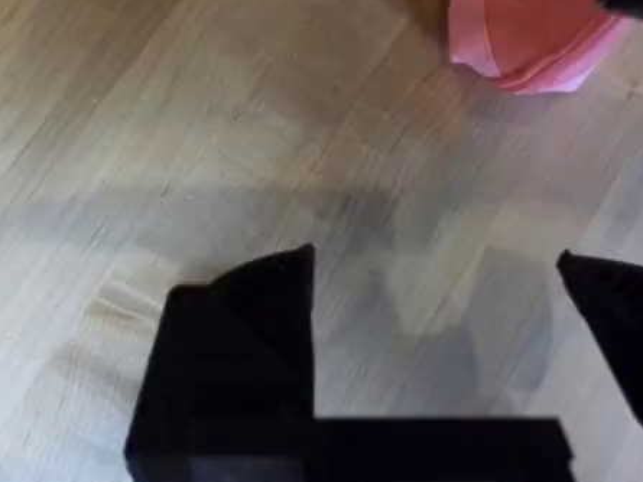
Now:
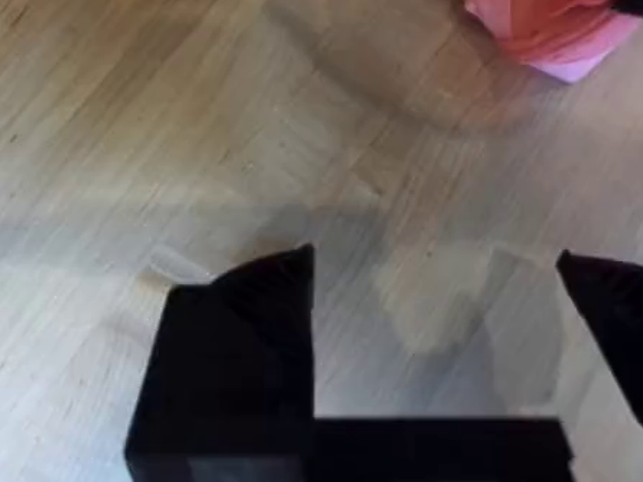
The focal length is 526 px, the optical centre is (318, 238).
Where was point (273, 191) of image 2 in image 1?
[215, 220]
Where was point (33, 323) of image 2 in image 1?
out of view
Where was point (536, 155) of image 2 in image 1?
[477, 168]
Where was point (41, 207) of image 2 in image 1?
out of view
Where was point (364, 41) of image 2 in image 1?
[301, 65]
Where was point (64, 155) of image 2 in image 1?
[10, 197]
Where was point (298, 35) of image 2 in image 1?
[234, 64]
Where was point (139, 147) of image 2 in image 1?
[82, 186]
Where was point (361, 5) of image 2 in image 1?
[297, 29]
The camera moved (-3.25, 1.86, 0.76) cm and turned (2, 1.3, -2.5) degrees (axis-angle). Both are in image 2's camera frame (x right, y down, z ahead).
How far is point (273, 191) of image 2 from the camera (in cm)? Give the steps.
Same point in image 1: (215, 220)
Lens distortion: small
With the camera's turn undone = (215, 220) rotated by (-2, -1.3, 2.5) degrees = (203, 234)
Disparity in x = 203 − 273 = -70 px
Pixels from centre = 203 − 318 = -115 px
Depth = (focal length × move right − pixels from centre × move ahead) / disparity = (526 × (-3.25) − (-115) × 0.76) / (-70) = (-1709.5 − (-87.4)) / (-70) = -1622.1 / (-70) = 23.2 cm
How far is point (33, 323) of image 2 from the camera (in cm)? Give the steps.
Same point in image 1: out of view, so can't triangulate
Depth by eye ≈ 20.5 cm
